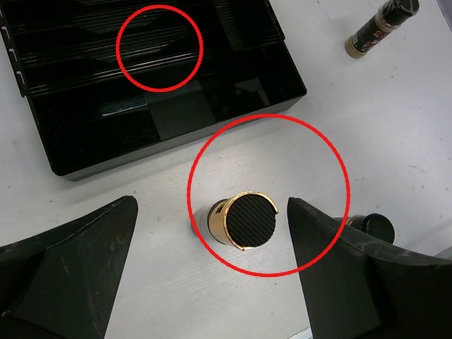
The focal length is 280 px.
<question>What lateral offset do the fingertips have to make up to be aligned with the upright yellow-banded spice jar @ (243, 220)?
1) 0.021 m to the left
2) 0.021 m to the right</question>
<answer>2) 0.021 m to the right</answer>
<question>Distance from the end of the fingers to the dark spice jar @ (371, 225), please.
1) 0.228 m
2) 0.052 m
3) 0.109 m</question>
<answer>1) 0.228 m</answer>
